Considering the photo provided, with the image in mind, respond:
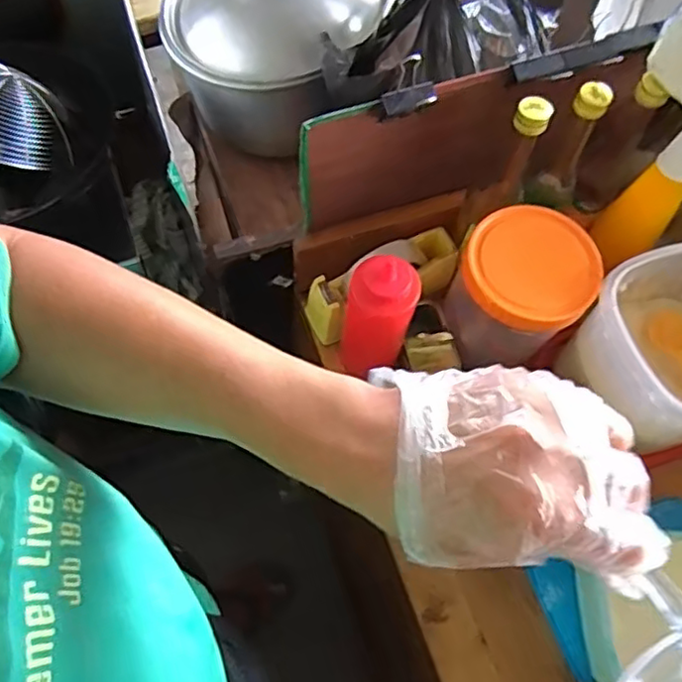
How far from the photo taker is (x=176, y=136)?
1.954 meters

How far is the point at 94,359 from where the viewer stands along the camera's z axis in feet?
1.088

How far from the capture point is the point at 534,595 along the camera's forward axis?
66.9 cm

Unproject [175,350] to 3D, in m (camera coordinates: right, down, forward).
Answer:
(-0.087, 0.004, 0.323)

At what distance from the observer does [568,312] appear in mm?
600

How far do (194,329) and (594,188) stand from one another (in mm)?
574

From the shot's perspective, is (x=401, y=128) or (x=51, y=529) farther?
(x=401, y=128)

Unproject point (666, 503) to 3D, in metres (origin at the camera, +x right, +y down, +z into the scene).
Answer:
(0.336, 0.166, 0.713)

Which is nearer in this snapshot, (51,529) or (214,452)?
(51,529)

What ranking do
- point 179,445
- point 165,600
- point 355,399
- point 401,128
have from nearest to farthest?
1. point 355,399
2. point 165,600
3. point 401,128
4. point 179,445

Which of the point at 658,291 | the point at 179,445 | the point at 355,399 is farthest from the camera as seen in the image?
the point at 179,445

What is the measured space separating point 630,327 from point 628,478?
0.484 m

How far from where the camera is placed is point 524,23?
2.294ft

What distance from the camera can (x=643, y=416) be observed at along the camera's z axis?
0.611m

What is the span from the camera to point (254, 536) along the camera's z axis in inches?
57.99

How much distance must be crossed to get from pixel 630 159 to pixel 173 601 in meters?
0.631

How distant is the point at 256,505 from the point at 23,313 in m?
1.218

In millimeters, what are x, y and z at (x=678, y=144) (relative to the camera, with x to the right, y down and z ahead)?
(297, -177, 581)

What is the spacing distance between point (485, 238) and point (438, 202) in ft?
0.426

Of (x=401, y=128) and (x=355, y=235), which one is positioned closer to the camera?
(x=401, y=128)

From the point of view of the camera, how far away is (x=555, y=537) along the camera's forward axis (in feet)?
0.858

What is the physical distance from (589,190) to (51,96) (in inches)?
27.46

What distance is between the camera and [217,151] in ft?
3.197
